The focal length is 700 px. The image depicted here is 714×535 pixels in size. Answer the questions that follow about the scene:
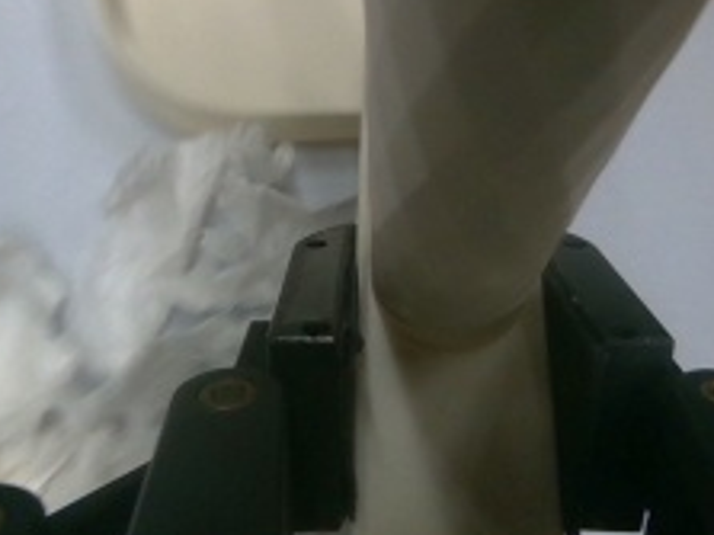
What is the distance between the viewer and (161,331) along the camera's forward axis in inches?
5.91

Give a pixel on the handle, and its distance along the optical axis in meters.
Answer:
(462, 347), 0.087 meters

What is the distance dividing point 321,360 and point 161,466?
0.022 metres

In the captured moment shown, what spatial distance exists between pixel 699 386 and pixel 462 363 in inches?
1.05

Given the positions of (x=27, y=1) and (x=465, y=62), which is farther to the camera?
(x=27, y=1)

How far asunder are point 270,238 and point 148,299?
1.22 inches

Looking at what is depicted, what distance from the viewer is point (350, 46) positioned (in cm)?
20.7

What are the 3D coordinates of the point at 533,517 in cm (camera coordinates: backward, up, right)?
(-7.8, -2.8, 2.0)

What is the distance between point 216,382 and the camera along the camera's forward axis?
7.6cm

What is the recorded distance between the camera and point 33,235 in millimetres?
157

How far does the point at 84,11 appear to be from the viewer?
0.181 meters

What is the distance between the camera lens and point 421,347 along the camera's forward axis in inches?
3.43

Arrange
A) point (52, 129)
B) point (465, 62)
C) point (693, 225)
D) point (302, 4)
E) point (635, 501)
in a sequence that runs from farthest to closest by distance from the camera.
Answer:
point (693, 225) > point (302, 4) > point (52, 129) > point (635, 501) > point (465, 62)

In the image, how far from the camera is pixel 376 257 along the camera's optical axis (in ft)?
0.268

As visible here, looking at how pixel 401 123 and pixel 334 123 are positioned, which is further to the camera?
pixel 334 123

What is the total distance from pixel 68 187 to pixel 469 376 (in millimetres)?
117

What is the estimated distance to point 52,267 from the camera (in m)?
0.156

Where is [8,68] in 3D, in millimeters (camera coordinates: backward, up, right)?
(-168, 48, -84)
